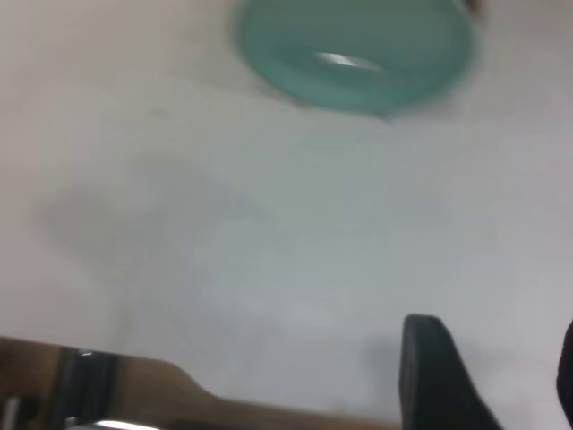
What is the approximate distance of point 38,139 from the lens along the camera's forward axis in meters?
0.558

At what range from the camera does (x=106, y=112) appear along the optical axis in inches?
22.02

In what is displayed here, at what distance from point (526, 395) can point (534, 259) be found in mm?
118

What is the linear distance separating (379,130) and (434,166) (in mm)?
63

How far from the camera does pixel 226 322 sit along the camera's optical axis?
499 millimetres

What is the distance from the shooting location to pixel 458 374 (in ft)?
0.326

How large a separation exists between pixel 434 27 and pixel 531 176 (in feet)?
0.541

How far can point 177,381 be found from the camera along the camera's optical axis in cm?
48.9

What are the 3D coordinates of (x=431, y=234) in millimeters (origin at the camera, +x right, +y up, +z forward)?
(139, -14, 504)

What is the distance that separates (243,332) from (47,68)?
345 mm

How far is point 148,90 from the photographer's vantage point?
562 mm

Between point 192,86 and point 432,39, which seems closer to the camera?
point 432,39

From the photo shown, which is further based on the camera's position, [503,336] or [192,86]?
[192,86]

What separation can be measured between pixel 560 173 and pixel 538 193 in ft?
0.094

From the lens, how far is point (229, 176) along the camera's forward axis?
0.533 meters

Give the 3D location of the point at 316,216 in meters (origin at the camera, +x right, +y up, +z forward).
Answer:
(0.033, 0.003, 0.516)

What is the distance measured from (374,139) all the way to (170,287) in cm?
24.1

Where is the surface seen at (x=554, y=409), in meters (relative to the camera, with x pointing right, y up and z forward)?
(0.230, -0.161, 0.463)

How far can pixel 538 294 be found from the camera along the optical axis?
0.485 meters

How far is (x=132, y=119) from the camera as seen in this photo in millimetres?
555
